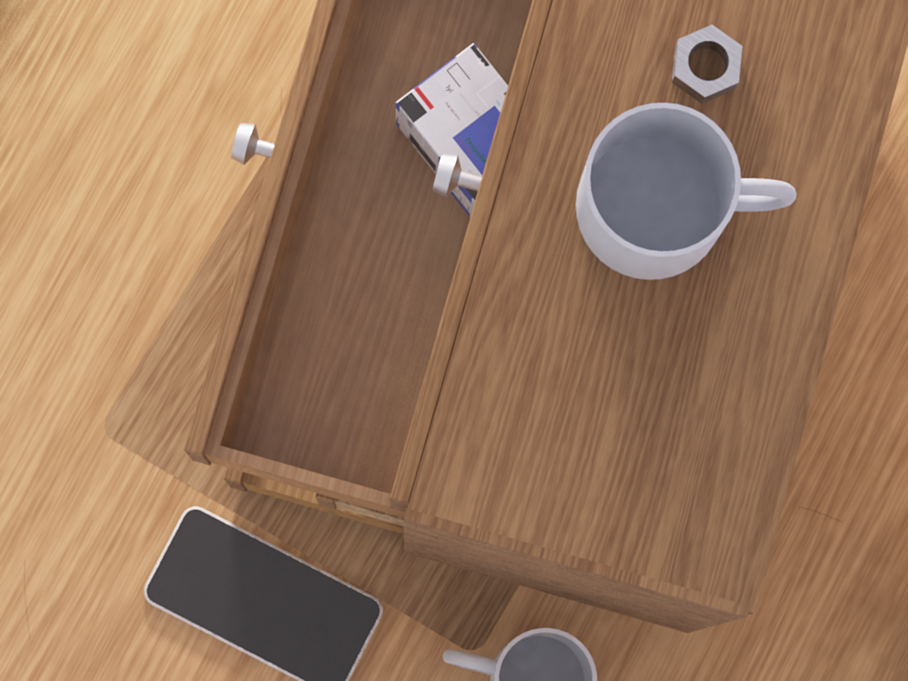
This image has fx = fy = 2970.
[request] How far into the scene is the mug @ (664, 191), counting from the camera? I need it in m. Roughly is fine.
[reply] Approximately 1.8 m.
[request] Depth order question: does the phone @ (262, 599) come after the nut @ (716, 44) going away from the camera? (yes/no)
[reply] Yes.
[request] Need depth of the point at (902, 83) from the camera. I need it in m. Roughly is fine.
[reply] Approximately 2.2 m.
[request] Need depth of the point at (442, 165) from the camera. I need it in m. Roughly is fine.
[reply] Approximately 1.8 m.
